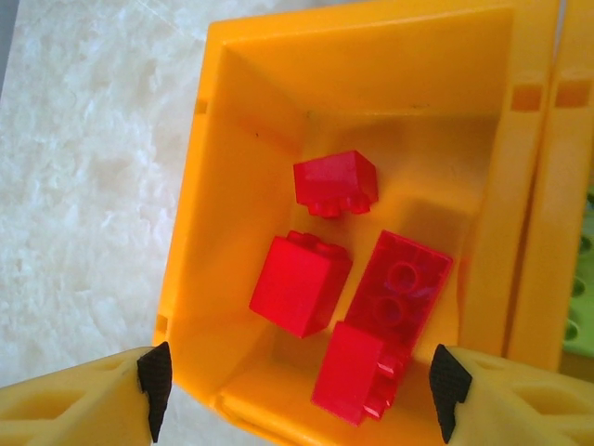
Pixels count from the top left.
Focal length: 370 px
Question: The orange bin at (x=432, y=87) would vanish from the frame earliest under a pan in which direction, right or left?
Answer: left

Question: Say someone nudges the orange bin at (x=432, y=87) straight away from the middle of the picture. Would it slide left or right?
Answer: right

